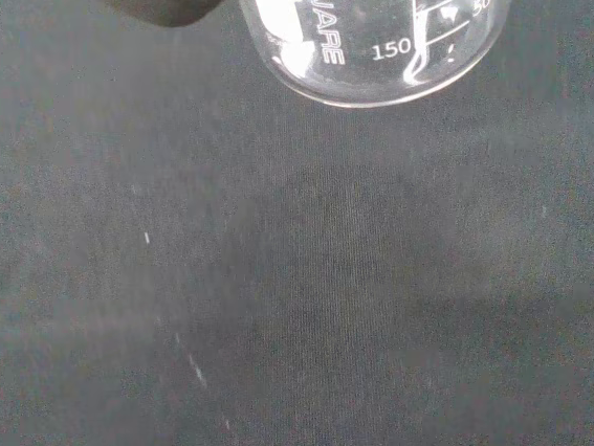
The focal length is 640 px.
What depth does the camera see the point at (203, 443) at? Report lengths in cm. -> roughly 16.3cm
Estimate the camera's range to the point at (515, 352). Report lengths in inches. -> roughly 6.4in
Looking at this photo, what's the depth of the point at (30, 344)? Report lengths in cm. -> roughly 18.6cm
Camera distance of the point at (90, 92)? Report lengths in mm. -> roughly 239mm
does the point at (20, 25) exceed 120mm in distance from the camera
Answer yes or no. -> yes
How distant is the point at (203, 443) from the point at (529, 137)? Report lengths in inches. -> roughly 5.1in
